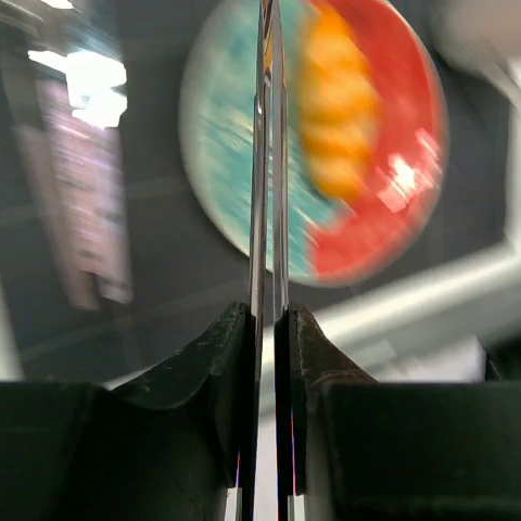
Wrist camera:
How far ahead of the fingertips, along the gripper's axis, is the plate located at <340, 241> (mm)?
Roughly 158 mm ahead of the tips.

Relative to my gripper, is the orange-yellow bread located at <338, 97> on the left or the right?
Right, judging by the image.

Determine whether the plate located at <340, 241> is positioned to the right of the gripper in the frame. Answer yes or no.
Yes.

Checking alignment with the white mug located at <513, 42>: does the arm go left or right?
Pretty sure it's right.

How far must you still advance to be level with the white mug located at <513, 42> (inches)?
About 9.5 in.

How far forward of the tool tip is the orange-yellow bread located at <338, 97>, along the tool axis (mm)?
Approximately 210 mm.

